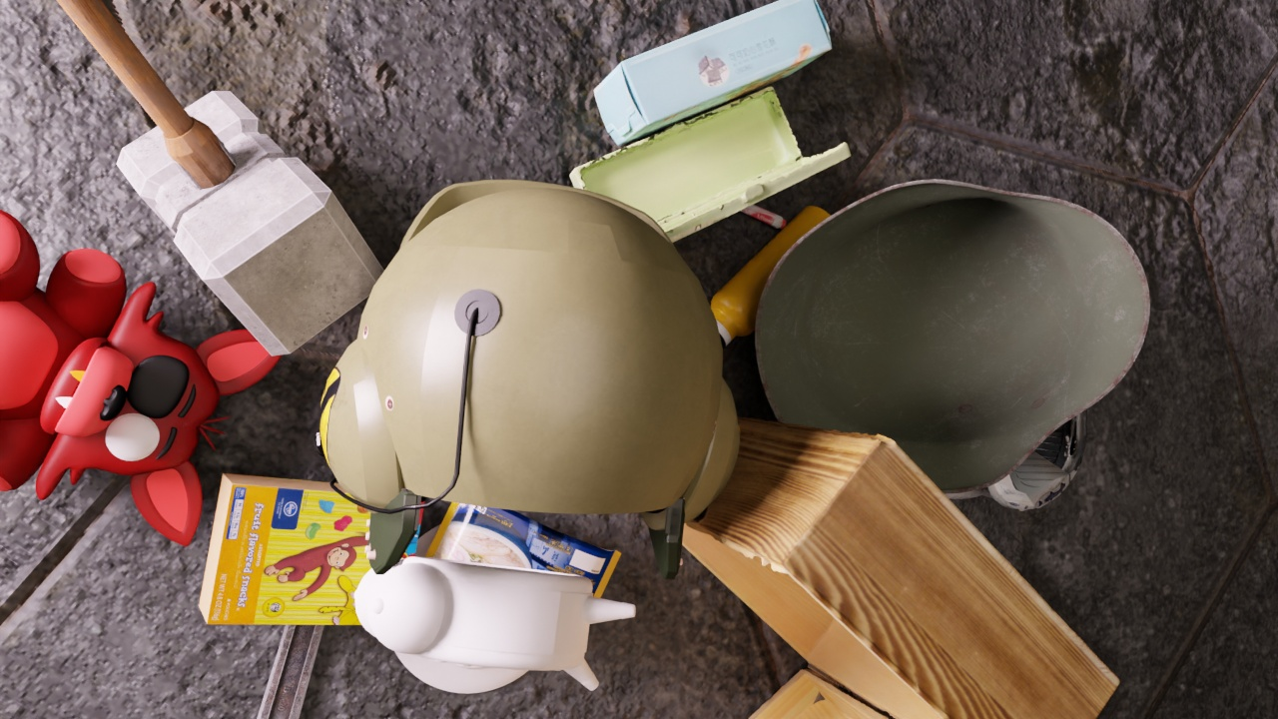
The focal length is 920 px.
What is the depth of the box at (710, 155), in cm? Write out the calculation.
Endpoints: (571, 181), (849, 151)
True span ≈ 21.2 cm
Span in pixels = √((849 - 571)² + (181 - 151)²) = 280 px
Depth = focal length × true span / span in pixels = 920 × 21.2 / 280 = 69.7 cm
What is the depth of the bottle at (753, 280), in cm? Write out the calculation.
Endpoints: (813, 205), (723, 342)
True span ≈ 13.2 cm
Span in pixels = √((813 - 723)² + (342 - 205)²) = 164 px
Depth = focal length × true span / span in pixels = 920 × 13.2 / 164 = 74.0 cm
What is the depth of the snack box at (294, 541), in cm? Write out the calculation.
Endpoints: (205, 565), (369, 565)
True span ≈ 11.1 cm
Span in pixels = 369 - 205 = 164 px
Depth = focal length × true span / span in pixels = 920 × 11.1 / 164 = 62.3 cm
